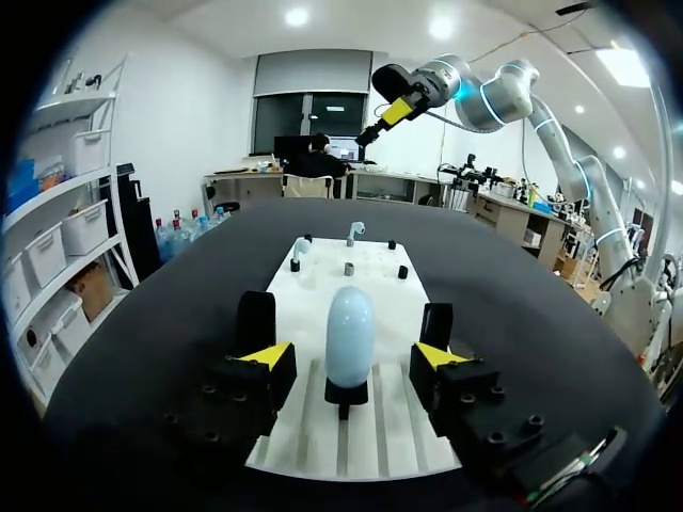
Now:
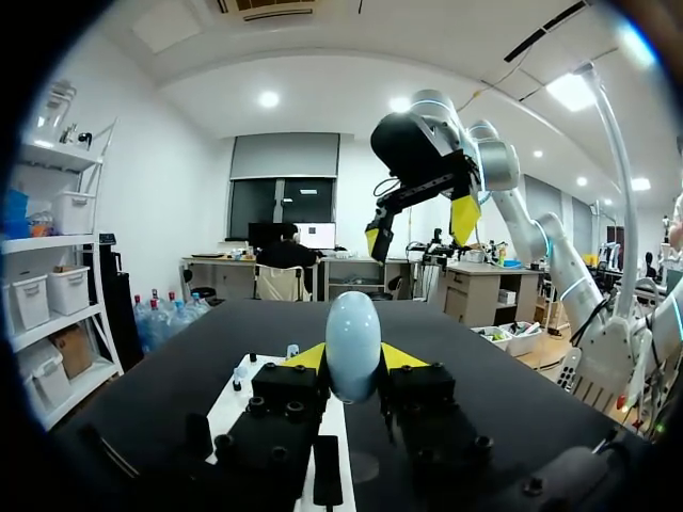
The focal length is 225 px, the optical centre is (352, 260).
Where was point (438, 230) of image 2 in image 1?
[471, 156]
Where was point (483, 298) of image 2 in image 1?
[511, 231]
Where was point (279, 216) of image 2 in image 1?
[306, 129]
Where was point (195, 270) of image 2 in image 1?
[218, 187]
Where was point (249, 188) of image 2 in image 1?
[274, 103]
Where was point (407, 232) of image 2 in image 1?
[438, 153]
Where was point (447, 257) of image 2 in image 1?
[479, 184]
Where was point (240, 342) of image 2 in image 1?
[286, 230]
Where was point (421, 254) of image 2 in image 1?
[452, 177]
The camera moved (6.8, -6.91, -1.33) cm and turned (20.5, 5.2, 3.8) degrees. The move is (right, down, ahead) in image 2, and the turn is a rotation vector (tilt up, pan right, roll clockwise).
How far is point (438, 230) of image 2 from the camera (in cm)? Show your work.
Match in image 1: (471, 156)
Lens distortion: too large to triangulate
Depth ~ 219.7 cm
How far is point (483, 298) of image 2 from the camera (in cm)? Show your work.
Match in image 1: (511, 231)
Lens distortion: too large to triangulate
Depth ~ 167.1 cm
